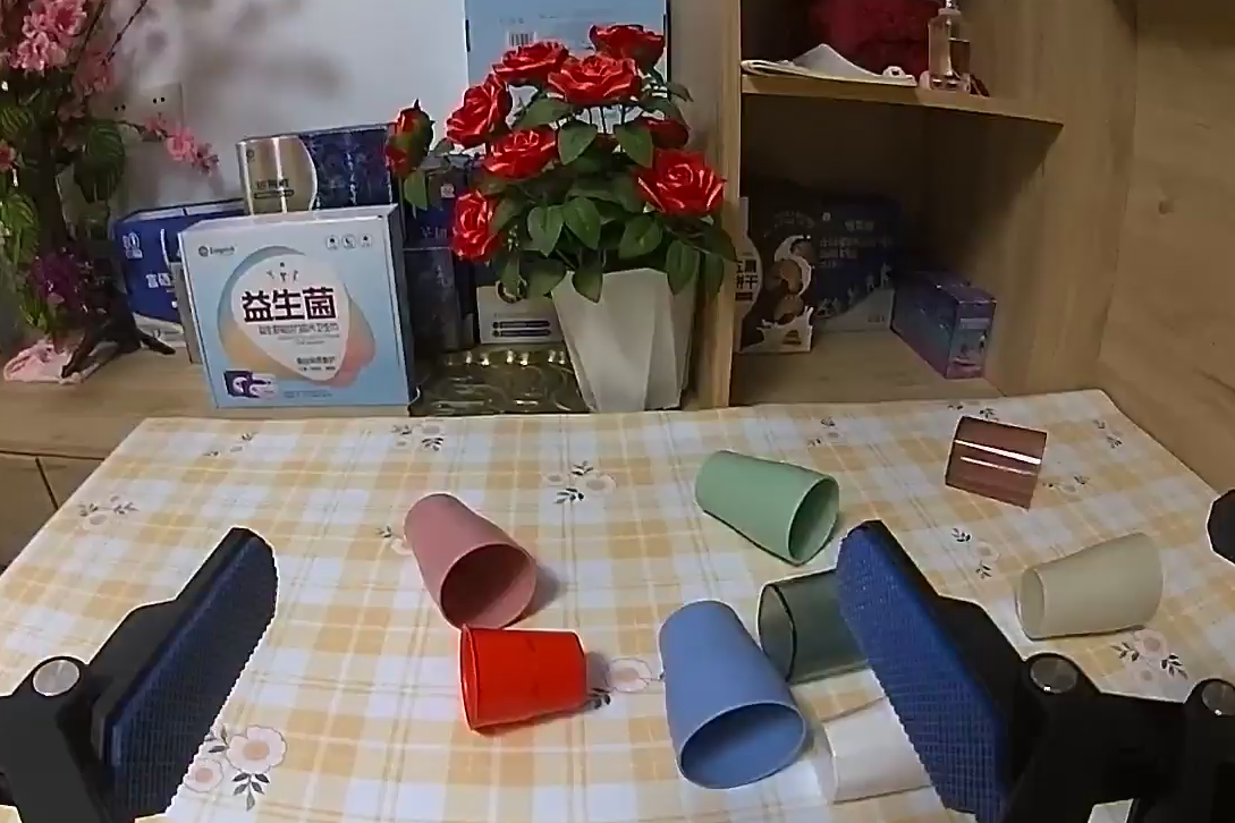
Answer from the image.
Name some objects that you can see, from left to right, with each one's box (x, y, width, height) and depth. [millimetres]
white and blue box: [111, 200, 132, 143], 959 mm
white and blue box: [179, 206, 236, 203], 794 mm
red rose bouquet: [388, 25, 346, 277], 641 mm
pink cup: [404, 493, 134, 136], 480 mm
red cup: [459, 627, 128, 104], 350 mm
white flower pot: [552, 269, 144, 144], 736 mm
blue cup: [659, 600, 150, 189], 349 mm
light green cup: [695, 451, 144, 114], 474 mm
dark green cup: [755, 569, 111, 116], 366 mm
beige cup: [811, 701, 119, 103], 282 mm
brown cup: [946, 417, 102, 92], 536 mm
beige cup: [1016, 533, 146, 107], 346 mm

